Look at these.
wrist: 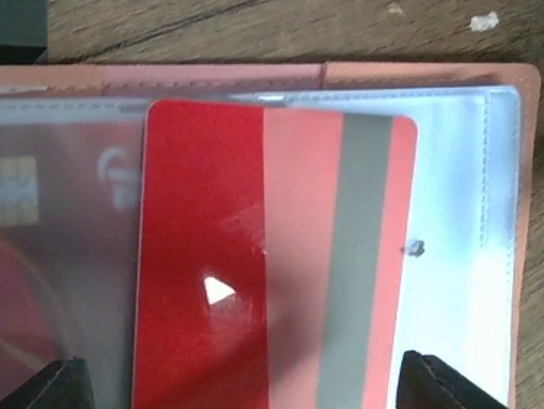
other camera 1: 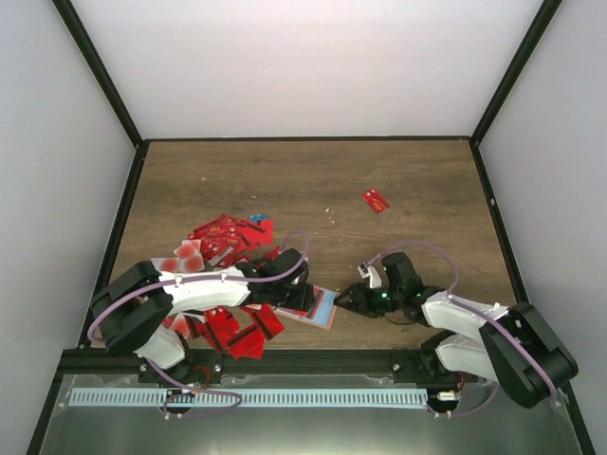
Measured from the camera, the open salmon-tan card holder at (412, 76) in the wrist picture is 4.8 in away.
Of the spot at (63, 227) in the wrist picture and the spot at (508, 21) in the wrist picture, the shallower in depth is the spot at (63, 227) in the wrist picture.
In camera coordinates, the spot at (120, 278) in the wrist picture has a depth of 3.8 in.
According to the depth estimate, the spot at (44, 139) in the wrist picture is 3.5 in from the camera.
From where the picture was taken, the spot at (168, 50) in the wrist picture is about 4.0 in away.
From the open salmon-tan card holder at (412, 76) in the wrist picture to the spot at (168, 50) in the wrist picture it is 2.1 in.
